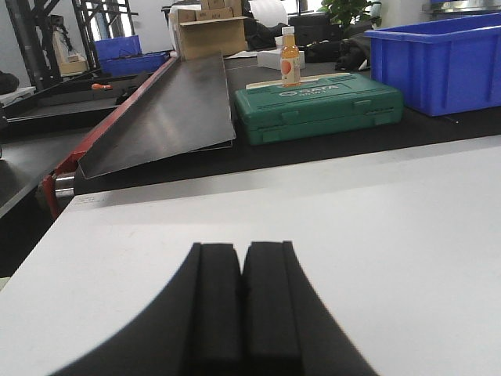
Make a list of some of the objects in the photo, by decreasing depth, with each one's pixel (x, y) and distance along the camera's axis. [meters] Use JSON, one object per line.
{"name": "cardboard box", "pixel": [201, 15], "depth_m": 2.627}
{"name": "cardboard box", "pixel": [183, 16], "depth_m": 2.620}
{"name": "cardboard box", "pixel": [196, 39], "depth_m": 2.602}
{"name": "orange juice bottle", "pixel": [290, 52], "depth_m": 1.229}
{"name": "blue plastic bin", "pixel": [446, 66], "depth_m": 0.803}
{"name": "green plastic case", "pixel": [273, 113], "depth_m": 0.800}

